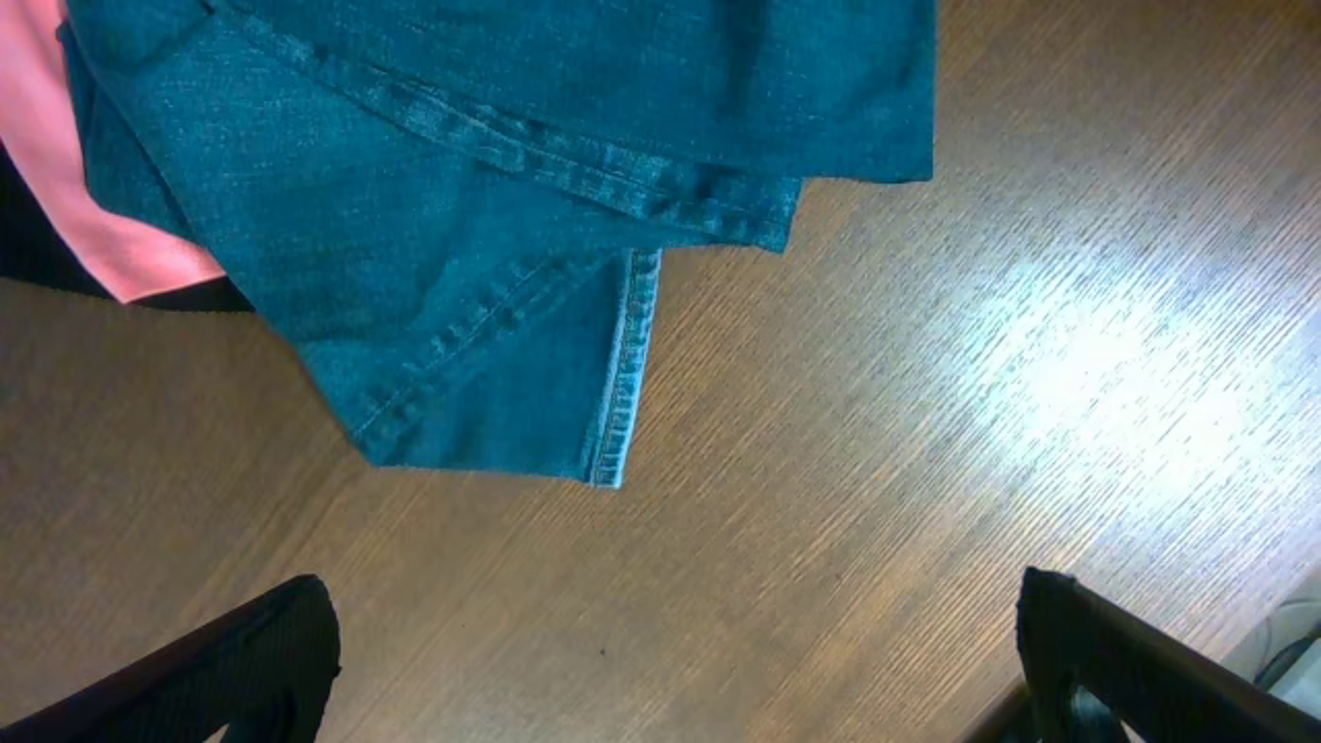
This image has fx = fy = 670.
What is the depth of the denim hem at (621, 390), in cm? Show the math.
True size ≈ 10.3 cm
Opposite edges: (604, 486), (647, 251)
Size in the image = √((647 − 604)² + (486 − 251)²) = 239 px
Distance from the camera = focal length × true size ÷ size in the image = 670 × 10.3 ÷ 239 = 28.9 cm
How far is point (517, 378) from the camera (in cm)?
28.7
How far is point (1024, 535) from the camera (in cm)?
30.6
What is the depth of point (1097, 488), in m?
0.302
